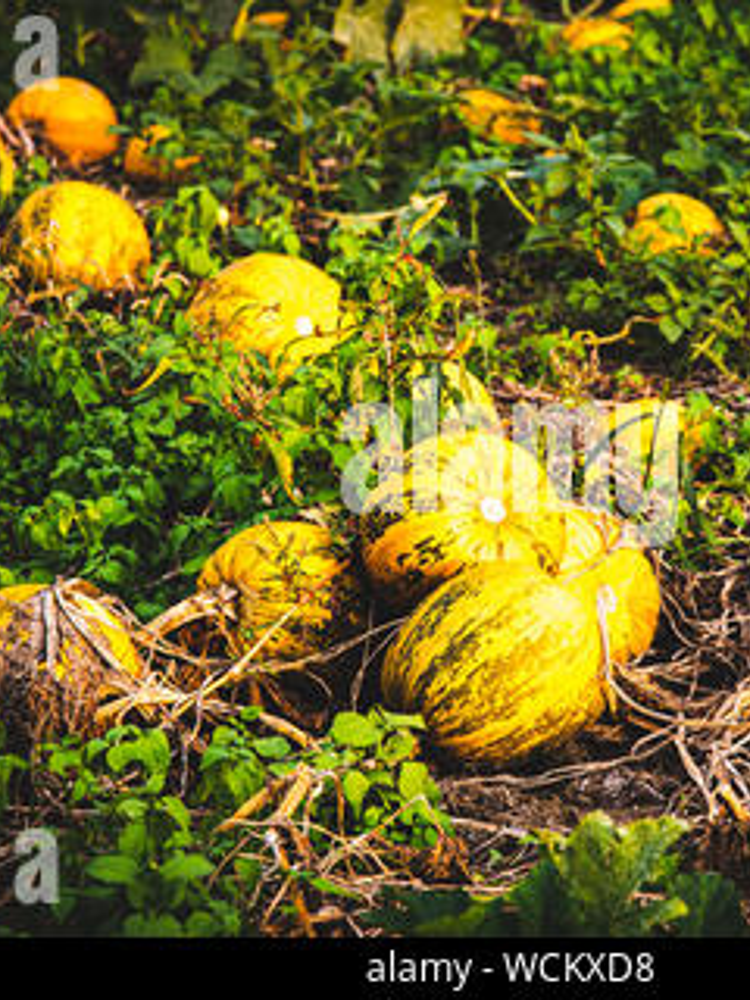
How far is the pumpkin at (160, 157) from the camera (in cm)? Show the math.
Edges: (122, 157), (201, 157)
Physical size ≈ 37.6 cm
Size in pixels = 201 − 122 = 79 px
Focal length ≈ 1200 px
Depth = focal length × physical size ÷ size in pixels = 1200 × 37.6 ÷ 79 = 571.1 cm
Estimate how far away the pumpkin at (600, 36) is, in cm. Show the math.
Edges: (561, 37), (630, 29)
Physical size ≈ 38.3 cm
Size in pixels = √((630 − 561)² + (37 − 29)²) = 69 px
Depth = focal length × physical size ÷ size in pixels = 1200 × 38.3 ÷ 69 = 666.1 cm
